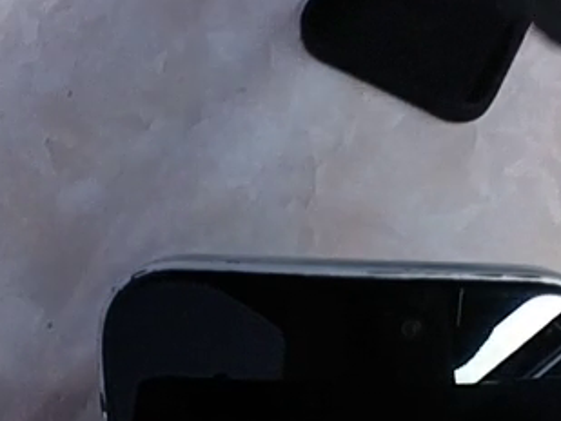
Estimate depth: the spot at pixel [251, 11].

Its depth is about 23.9 centimetres.

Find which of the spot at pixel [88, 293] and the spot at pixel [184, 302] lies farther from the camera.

The spot at pixel [88, 293] lies farther out.

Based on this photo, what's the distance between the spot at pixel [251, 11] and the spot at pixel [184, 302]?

My estimate is 17.6 centimetres.

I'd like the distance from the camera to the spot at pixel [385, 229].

I'd estimate 20.8 centimetres.

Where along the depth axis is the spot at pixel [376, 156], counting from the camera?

Roughly 21.7 centimetres.

